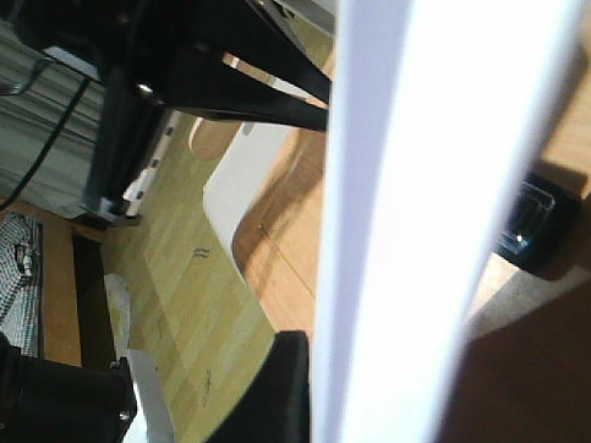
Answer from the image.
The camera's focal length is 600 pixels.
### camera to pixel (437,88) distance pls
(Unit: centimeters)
approx. 6.5 cm

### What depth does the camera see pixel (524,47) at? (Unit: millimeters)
approx. 63 mm

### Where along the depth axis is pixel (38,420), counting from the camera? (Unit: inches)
approx. 17.9 in

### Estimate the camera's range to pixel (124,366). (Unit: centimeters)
approx. 52.0 cm

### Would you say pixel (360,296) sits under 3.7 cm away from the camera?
nope

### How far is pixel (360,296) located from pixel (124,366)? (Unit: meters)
approx. 0.491 m

